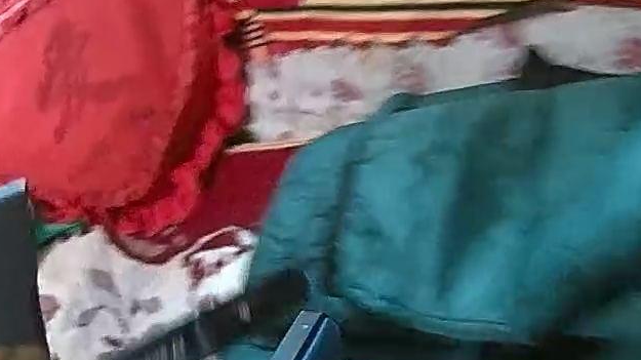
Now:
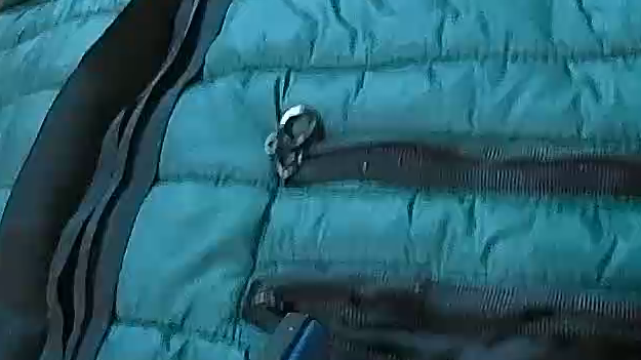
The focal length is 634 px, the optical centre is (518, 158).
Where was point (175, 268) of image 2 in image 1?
out of view
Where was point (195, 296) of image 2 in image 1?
out of view
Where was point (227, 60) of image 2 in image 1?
out of view
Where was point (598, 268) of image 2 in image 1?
out of view
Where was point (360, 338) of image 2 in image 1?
out of view
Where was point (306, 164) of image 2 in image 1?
out of view
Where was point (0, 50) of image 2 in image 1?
out of view
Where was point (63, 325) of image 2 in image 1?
out of view
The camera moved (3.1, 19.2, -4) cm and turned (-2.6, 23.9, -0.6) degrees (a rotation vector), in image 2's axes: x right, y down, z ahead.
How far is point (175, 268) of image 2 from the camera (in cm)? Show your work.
Same point in image 1: out of view, so can't triangulate
Estimated depth ≈ 15.5 cm
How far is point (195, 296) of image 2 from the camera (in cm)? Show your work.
Same point in image 1: out of view, so can't triangulate
Estimated depth ≈ 15.1 cm
